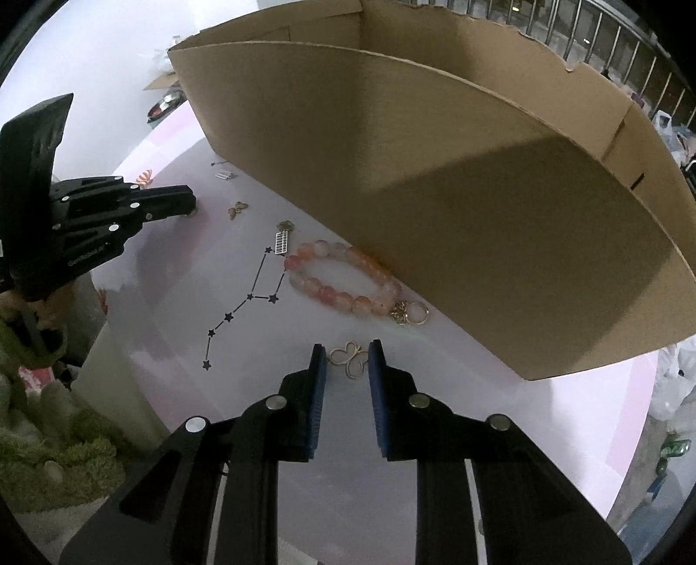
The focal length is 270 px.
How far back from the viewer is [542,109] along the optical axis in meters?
0.149

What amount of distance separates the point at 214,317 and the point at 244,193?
9.9cm

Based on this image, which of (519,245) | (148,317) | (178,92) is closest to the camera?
(519,245)

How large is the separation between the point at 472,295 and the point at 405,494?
10.6 centimetres

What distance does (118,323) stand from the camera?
15.2 centimetres

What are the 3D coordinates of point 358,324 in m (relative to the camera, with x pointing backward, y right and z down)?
(-0.143, 0.007, 0.020)

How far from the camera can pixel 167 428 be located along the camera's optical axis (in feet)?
0.400

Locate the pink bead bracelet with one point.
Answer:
(344, 277)

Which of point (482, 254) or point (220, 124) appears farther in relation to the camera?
point (220, 124)

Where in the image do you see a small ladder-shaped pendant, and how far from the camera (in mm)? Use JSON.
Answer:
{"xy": [282, 240], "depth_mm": 166}

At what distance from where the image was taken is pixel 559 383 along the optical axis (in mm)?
118

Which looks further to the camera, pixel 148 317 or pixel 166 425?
pixel 148 317

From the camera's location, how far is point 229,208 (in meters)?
0.182

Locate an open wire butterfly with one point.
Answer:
(349, 359)

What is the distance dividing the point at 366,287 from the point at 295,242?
0.180ft

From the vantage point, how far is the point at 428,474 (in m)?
0.052

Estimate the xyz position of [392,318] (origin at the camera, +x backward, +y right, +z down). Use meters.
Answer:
(-0.143, 0.025, 0.017)

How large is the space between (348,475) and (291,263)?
122 millimetres

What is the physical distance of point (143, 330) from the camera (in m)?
0.148

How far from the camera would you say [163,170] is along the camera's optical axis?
8.56 inches
